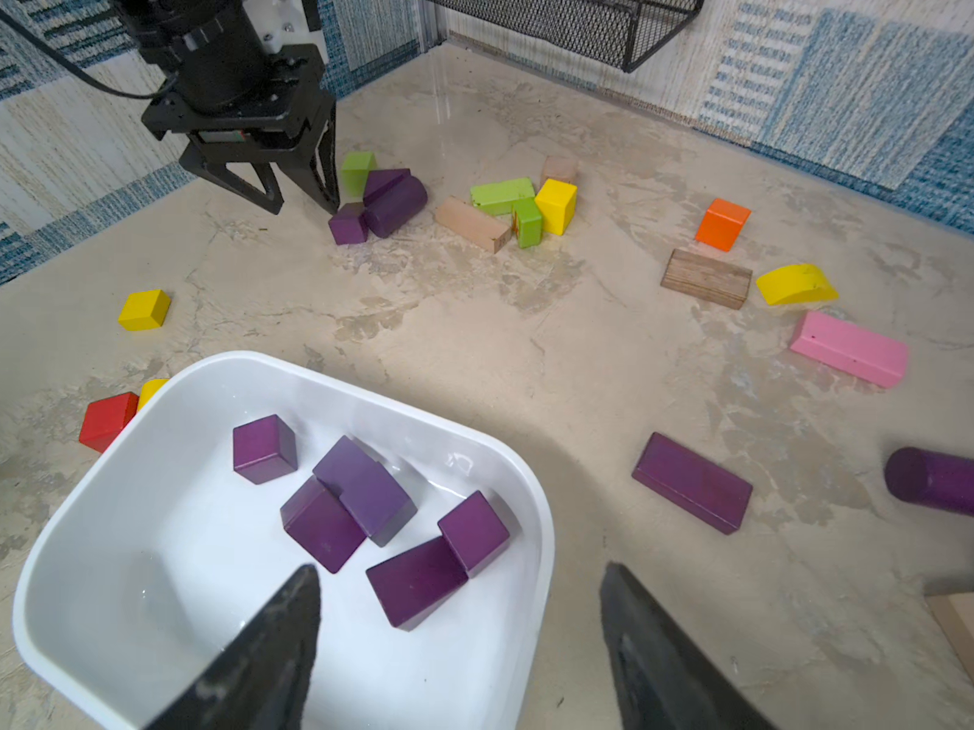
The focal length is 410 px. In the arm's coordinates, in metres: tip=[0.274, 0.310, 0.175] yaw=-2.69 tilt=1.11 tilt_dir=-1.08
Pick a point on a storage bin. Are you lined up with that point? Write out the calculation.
Storage bin: at (93, 606)
Where the gripper would land if lowered vertically: (486, 650)
Offset right in the picture ~ -0.209 m
Offset up in the picture ~ 0.014 m
Picture right, in the arm's axes = (cos(yaw), sin(yaw)) = (cos(-2.69), sin(-2.69)) = (-0.900, -0.436)
Picture up, in the arm's axes = (-sin(yaw), cos(yaw)) = (0.436, -0.900)
Move = offset right * picture right + offset up * picture up = -0.209 * (-0.900, -0.436) + 0.014 * (0.436, -0.900) = (0.194, 0.079) m
Target = tip + move = (0.274, 0.310) + (0.194, 0.079) = (0.468, 0.389) m
Length of the move = sqrt(0.194**2 + 0.079**2) = 0.209 m
Lined up (within 0.02 m)? 0.209 >= 0.02, so no
